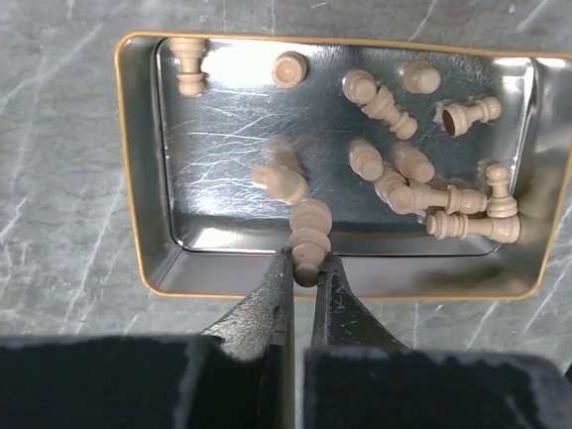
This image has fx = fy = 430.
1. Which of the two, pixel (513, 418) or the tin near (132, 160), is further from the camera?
tin near (132, 160)
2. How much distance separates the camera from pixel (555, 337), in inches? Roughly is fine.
10
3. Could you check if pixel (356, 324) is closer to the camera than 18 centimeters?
yes
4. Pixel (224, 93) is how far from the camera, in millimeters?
218
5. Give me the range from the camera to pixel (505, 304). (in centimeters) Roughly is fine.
26
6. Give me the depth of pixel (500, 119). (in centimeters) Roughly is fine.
21
